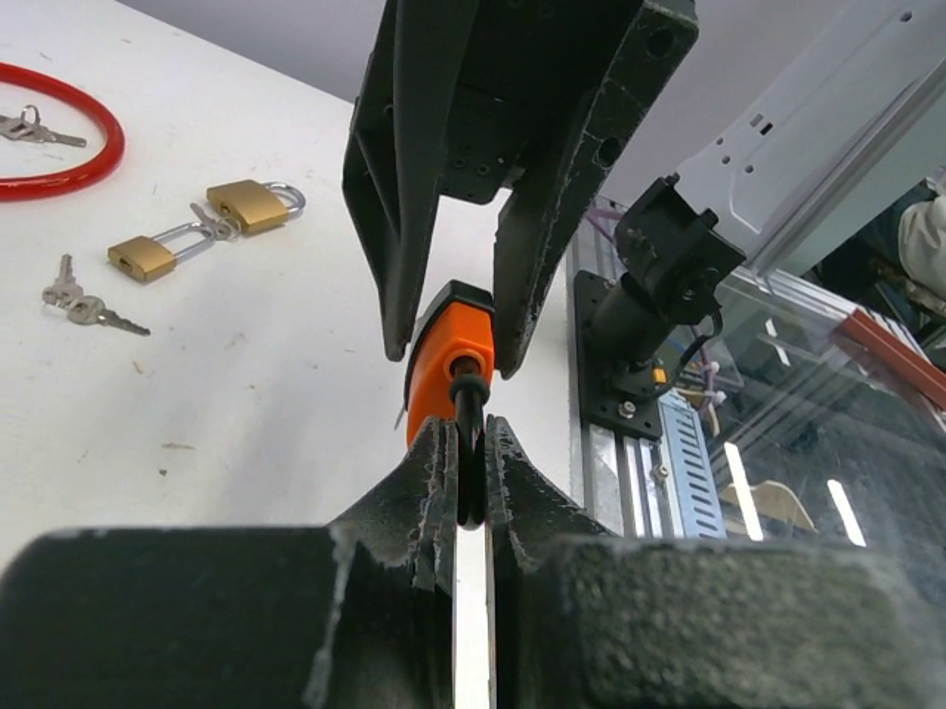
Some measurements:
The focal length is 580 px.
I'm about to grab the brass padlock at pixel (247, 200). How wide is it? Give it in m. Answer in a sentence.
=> From the image, the width of the brass padlock at pixel (247, 200) is estimated at 0.069 meters.
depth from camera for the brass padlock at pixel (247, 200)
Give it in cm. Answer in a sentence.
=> The brass padlock at pixel (247, 200) sits 43.8 centimeters from the camera.
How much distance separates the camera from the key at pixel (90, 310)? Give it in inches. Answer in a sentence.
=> The z-distance from the camera to the key at pixel (90, 310) is 13.1 inches.
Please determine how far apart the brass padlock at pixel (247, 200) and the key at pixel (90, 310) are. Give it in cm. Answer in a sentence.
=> Measured point to point, the brass padlock at pixel (247, 200) and the key at pixel (90, 310) are 14.9 centimeters apart.
